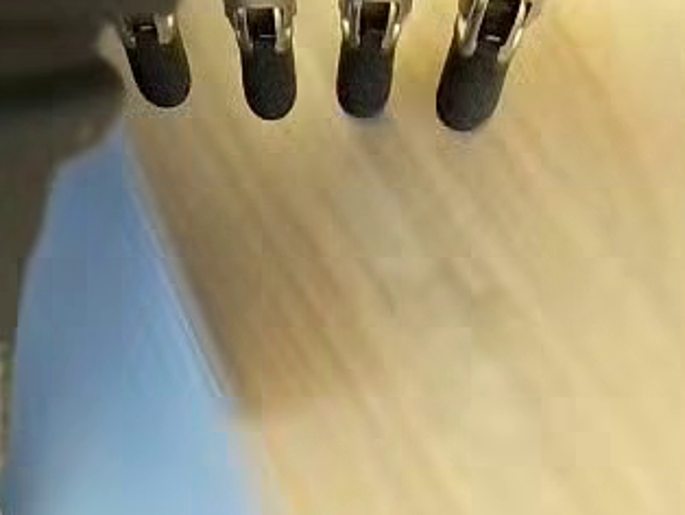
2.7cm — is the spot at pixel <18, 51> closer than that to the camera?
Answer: no
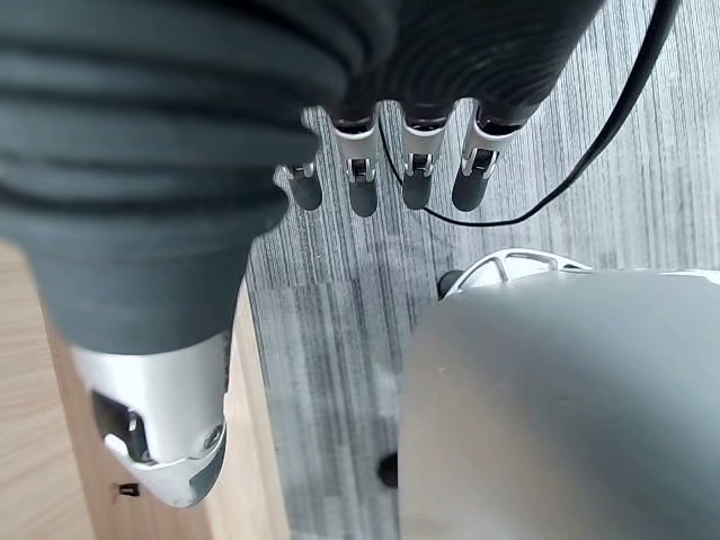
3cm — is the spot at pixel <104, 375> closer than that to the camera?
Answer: no
